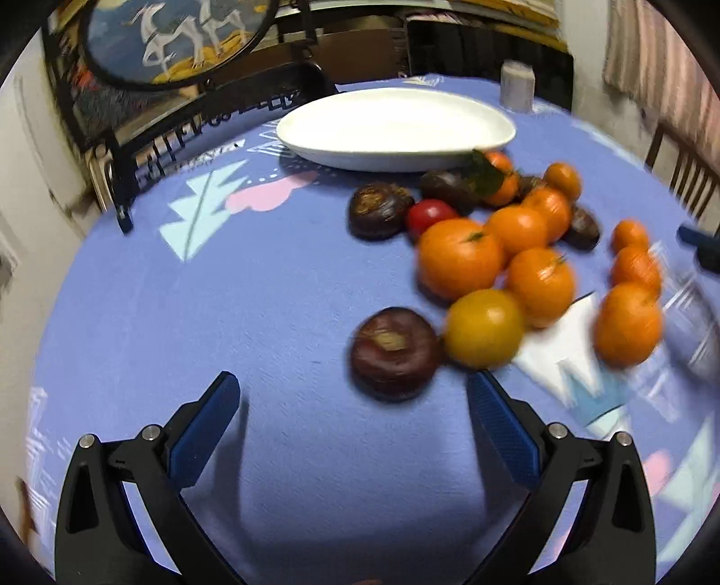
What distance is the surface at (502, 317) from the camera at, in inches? 4.0in
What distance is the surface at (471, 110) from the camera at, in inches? 10.9in
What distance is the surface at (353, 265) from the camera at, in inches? 6.5in
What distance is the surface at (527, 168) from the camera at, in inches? 8.8in
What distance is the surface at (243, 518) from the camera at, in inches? 3.4in
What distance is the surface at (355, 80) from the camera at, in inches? 34.9in
